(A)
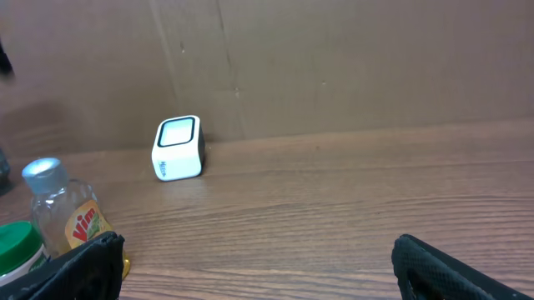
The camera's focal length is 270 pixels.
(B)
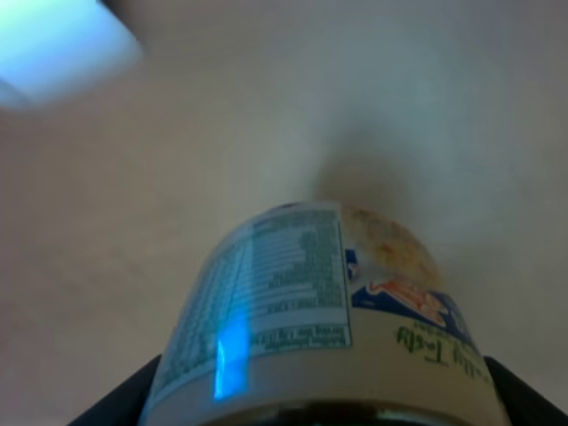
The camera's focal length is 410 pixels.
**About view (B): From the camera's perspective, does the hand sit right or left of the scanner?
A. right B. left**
A

